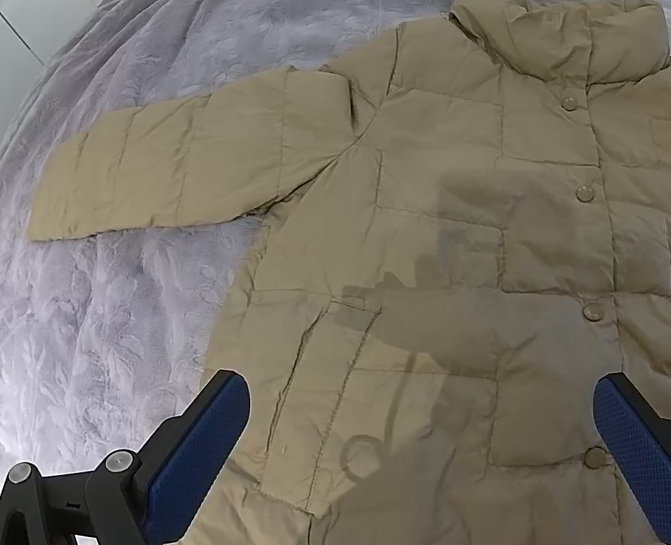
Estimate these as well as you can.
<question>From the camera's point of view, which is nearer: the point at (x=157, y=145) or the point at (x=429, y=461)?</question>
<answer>point at (x=429, y=461)</answer>
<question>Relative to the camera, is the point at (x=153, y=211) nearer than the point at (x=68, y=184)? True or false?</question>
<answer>true</answer>
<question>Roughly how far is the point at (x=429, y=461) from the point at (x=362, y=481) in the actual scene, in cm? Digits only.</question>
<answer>4.1</answer>
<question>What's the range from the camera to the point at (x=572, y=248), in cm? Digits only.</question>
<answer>24.1</answer>
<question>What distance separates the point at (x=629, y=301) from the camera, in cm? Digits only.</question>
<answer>22.7</answer>
